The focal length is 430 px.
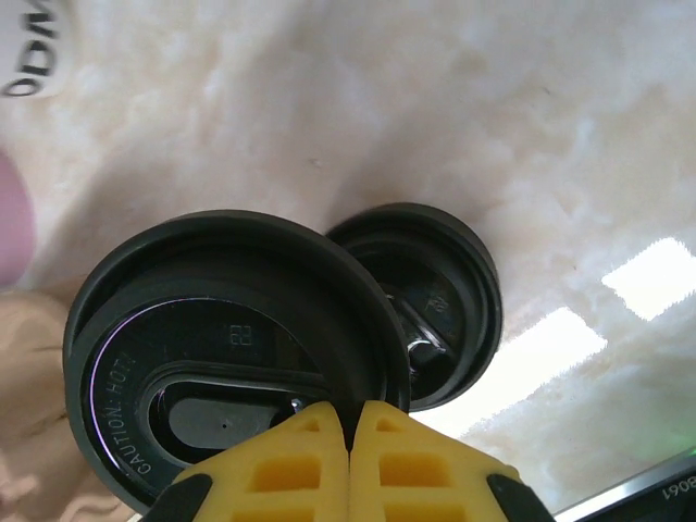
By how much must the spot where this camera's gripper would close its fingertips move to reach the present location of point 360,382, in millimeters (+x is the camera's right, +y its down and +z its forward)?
(2, -9, 2)

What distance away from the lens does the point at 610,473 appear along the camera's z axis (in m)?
0.197

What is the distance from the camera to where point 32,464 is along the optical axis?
202mm

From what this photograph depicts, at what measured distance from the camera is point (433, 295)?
6.35 inches

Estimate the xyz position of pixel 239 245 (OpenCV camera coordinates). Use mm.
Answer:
(-25, -5, 99)

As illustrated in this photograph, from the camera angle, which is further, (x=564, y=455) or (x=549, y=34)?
(x=564, y=455)

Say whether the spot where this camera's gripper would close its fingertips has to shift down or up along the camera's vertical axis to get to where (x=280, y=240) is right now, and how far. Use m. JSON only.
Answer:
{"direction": "up", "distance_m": 0.041}

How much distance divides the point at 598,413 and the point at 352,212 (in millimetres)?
147

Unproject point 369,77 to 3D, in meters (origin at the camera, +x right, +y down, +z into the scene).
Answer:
(0.010, -0.086, 0.195)

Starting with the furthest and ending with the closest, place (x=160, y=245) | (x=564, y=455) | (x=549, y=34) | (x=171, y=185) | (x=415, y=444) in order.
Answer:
(x=171, y=185) > (x=564, y=455) > (x=549, y=34) > (x=160, y=245) > (x=415, y=444)

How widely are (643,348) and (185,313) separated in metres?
0.187

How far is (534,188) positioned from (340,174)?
0.088m

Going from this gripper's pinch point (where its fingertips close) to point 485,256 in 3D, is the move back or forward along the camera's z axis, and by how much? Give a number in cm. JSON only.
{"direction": "forward", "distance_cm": 8.6}

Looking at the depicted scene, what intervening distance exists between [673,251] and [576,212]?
0.040 meters

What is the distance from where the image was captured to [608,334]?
0.185 meters

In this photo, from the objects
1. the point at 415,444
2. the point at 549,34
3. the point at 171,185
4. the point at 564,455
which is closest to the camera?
the point at 415,444

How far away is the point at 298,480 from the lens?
7.2 centimetres

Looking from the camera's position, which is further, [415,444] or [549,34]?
[549,34]

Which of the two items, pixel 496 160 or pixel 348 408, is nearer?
pixel 348 408

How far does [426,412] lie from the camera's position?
0.219m

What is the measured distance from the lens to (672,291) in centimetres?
17.5

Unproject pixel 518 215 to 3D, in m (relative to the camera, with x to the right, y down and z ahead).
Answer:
(0.075, -0.022, 0.187)

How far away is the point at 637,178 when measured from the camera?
17.0 centimetres

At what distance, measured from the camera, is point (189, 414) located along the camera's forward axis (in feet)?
0.341

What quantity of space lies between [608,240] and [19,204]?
0.333 m

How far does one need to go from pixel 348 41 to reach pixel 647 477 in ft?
0.790

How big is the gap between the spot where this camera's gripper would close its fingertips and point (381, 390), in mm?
15
